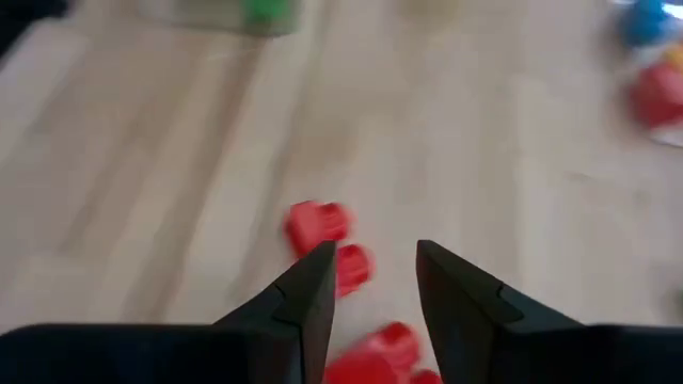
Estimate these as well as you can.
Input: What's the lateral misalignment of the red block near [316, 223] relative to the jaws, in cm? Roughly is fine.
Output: 3 centimetres left
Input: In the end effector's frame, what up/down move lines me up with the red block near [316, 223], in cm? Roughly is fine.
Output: 4 centimetres down
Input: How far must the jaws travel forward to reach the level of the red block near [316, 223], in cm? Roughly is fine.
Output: Approximately 10 centimetres
